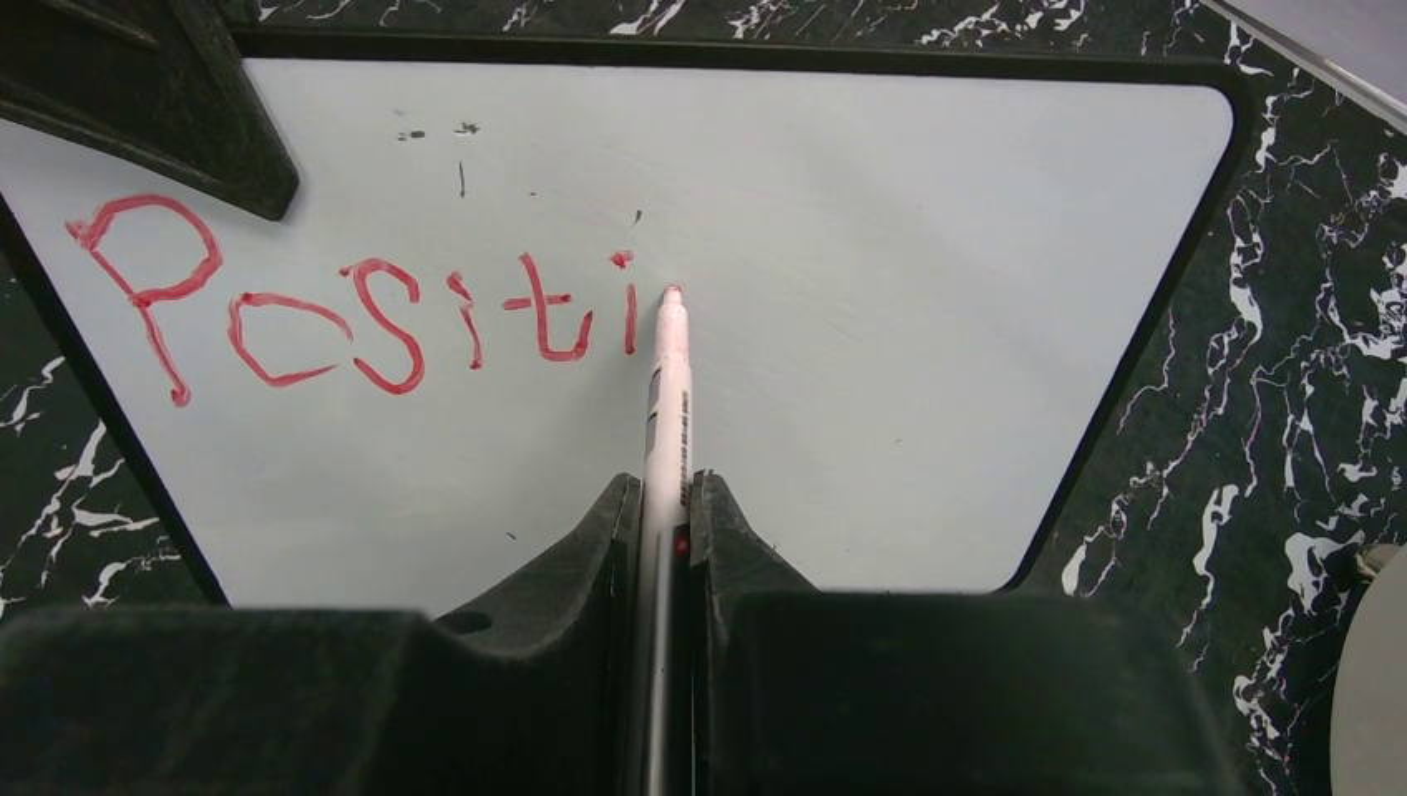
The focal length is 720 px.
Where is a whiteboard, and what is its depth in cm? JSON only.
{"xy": [911, 231], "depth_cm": 18.9}
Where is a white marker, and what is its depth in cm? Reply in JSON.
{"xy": [657, 733], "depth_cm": 9.7}
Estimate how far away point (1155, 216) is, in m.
0.19
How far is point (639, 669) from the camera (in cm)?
10.6
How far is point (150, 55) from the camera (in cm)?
13.4
